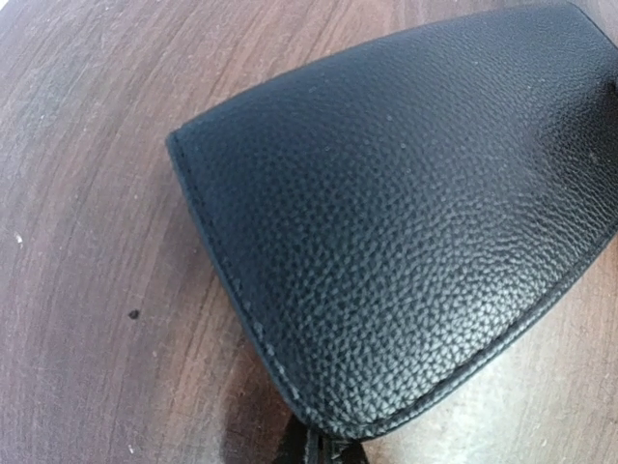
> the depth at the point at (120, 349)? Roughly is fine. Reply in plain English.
The point at (120, 349) sits about 4 in away.
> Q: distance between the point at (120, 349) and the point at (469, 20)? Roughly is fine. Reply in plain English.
Estimated: 7 in.
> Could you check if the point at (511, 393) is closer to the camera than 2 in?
No.
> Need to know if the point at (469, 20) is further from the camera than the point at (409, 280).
Yes.
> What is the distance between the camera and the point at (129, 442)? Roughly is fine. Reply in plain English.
I'd say 4 in.
